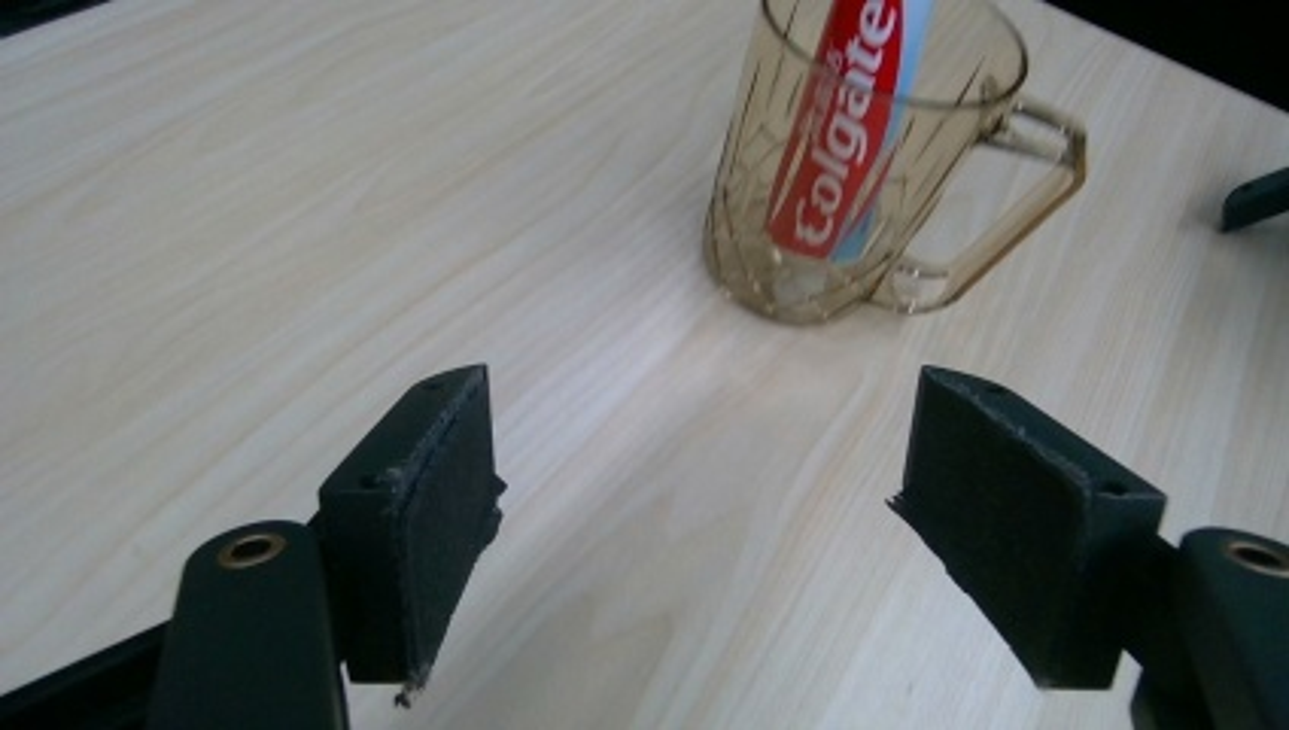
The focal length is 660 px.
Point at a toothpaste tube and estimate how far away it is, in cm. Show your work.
Pixel: (855, 41)
Edges: (801, 109), (892, 135)
Size in the image = √((892 - 801)² + (135 - 109)²) = 95 px
Physical size ≈ 2.7 cm
Distance = focal length × physical size / size in the image = 660 × 2.7 / 95 = 18.8 cm
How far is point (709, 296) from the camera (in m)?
0.25
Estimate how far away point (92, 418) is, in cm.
19.8
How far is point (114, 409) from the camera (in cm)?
20.0
